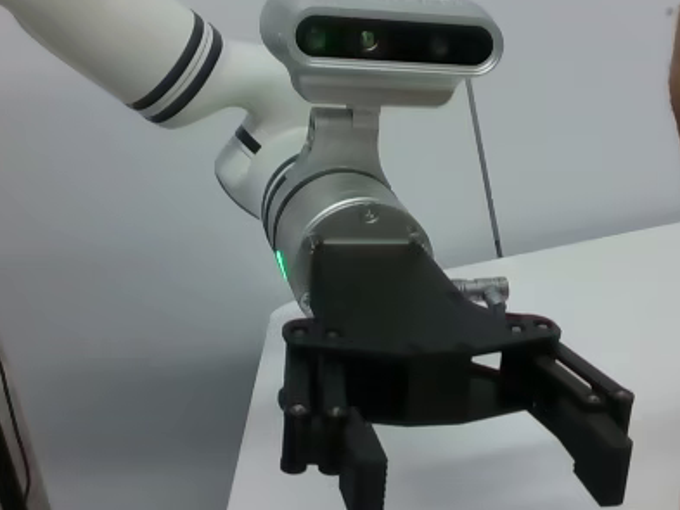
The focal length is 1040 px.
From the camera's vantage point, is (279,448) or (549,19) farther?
(549,19)

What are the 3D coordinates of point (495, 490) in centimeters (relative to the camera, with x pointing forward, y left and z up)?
(49.7, -7.3, -11.0)

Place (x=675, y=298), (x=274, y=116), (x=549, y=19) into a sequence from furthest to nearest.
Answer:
(x=549, y=19) > (x=675, y=298) > (x=274, y=116)

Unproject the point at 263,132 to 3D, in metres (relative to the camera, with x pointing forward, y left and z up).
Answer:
(0.560, 0.041, 0.066)

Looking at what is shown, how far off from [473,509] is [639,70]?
454 millimetres

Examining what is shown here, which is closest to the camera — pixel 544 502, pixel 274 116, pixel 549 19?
pixel 544 502

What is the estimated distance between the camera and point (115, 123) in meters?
0.82

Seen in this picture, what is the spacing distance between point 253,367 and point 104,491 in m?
0.17

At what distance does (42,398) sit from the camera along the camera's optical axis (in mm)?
888

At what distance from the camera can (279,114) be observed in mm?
557

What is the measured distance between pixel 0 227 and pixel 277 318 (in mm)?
231

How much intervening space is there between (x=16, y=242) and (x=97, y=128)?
11.4 cm

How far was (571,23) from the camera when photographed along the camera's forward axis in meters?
0.80

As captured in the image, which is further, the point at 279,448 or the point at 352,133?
the point at 279,448

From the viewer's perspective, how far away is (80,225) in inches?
33.22

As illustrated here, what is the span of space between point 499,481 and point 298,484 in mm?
105

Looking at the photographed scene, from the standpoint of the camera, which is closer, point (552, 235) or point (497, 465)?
point (497, 465)

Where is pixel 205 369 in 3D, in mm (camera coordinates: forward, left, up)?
(880, 111, -94)

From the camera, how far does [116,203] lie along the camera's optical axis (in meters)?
0.84

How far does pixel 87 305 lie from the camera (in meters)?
0.86

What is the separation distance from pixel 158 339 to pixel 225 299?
0.07 metres

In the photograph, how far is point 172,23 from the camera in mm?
515

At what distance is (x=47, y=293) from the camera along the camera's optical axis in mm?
861
